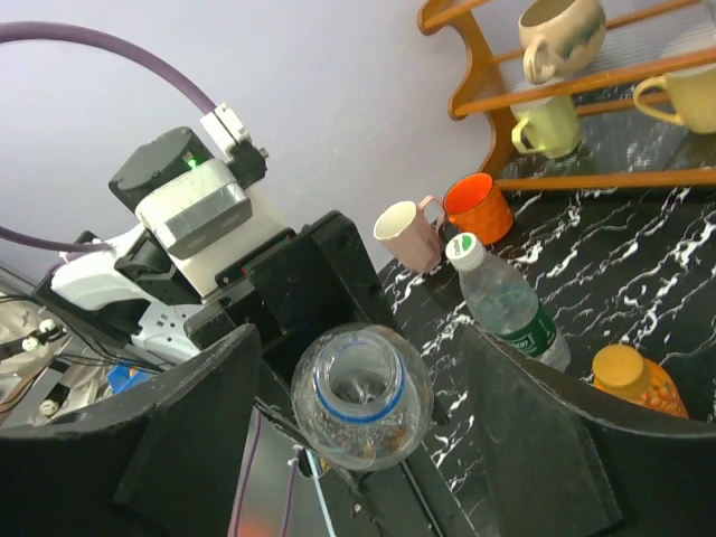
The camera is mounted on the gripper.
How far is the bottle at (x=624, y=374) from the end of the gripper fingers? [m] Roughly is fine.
0.30 meters.
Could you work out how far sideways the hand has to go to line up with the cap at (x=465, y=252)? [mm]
95 millimeters to the right.
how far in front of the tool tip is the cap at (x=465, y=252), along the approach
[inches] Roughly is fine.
7 inches.
